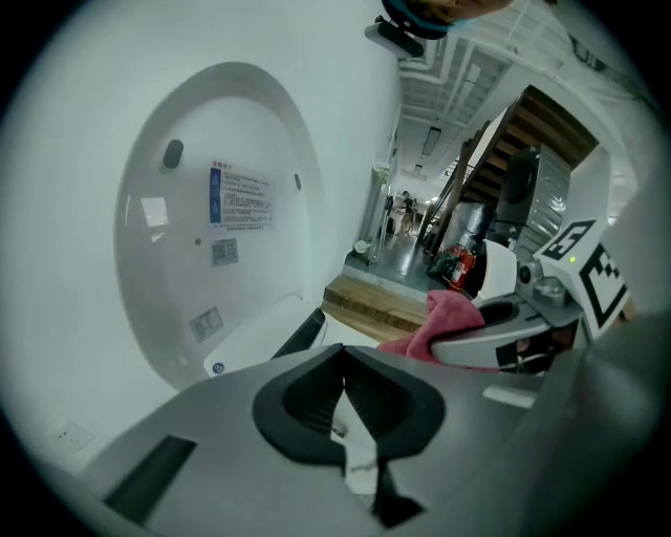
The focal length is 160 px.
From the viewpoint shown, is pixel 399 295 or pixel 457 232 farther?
pixel 457 232

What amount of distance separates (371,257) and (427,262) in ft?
4.183

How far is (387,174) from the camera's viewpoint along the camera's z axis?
1365 mm

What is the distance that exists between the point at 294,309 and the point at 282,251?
0.160m

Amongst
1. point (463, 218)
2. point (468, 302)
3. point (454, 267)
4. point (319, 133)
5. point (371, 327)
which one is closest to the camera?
point (468, 302)

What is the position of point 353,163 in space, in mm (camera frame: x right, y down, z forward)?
(93, -628, 855)

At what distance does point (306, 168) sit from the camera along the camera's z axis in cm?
34.6

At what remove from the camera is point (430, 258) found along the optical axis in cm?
258.6

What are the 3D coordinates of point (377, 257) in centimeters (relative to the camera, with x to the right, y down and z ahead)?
(40.0, -9.4, 157.2)

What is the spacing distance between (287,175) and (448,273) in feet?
5.831

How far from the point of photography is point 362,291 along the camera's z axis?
1278mm

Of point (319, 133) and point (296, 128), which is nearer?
point (296, 128)

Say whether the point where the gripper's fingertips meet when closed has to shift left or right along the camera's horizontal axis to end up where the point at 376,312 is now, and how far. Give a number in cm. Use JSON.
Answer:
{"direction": "right", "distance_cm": 26.9}

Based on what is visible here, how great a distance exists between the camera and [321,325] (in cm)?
41.4

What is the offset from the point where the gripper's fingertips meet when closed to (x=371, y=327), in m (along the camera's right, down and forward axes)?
(0.220, 0.366, 0.922)

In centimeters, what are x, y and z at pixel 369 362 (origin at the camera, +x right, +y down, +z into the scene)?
(1.7, 5.3, 7.8)

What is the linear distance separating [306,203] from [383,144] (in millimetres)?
1624

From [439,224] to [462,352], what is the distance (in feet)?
10.916

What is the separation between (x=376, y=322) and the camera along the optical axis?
3.572ft

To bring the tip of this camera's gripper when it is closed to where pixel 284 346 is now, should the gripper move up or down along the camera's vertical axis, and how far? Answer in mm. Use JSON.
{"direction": "down", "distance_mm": 109}

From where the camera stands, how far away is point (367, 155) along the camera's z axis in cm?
105.7

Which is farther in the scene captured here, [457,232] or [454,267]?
[457,232]

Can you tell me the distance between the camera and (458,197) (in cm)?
227.9

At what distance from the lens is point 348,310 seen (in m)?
1.153

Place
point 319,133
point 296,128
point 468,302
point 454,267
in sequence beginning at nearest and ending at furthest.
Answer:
point 468,302
point 296,128
point 319,133
point 454,267

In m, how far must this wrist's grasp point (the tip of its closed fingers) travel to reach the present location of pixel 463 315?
0.105

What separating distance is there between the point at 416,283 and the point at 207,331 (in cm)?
159.0
